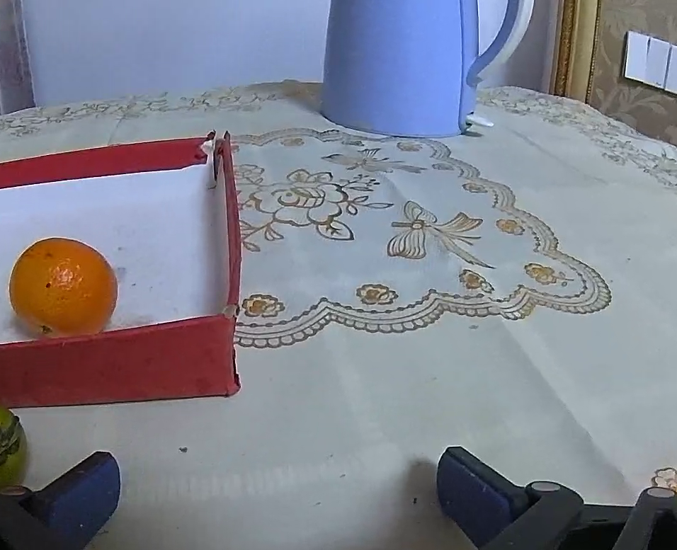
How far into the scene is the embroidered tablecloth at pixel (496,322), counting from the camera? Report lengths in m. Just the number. 0.228
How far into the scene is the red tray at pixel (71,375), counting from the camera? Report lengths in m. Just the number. 0.157
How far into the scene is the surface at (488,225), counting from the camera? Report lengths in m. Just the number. 0.315
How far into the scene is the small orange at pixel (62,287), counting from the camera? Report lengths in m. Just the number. 0.174
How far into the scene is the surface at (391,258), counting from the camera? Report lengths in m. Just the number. 0.271
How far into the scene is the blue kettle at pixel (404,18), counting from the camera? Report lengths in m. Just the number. 0.431
